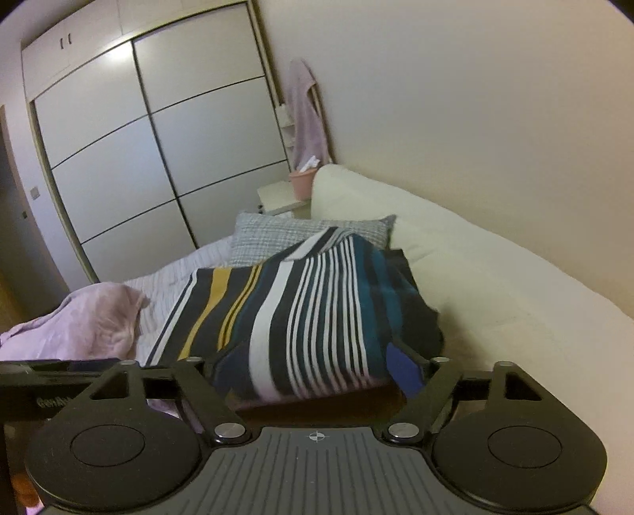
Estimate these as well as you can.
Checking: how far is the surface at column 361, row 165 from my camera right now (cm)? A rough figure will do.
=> approximately 99 cm
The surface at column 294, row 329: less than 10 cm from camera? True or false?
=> false
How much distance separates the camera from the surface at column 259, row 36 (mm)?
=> approximately 1464 mm
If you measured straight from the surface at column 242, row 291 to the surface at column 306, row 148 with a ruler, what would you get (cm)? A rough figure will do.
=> approximately 119 cm
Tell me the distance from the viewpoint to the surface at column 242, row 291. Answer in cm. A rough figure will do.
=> approximately 32 cm
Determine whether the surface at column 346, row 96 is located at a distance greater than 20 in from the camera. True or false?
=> true
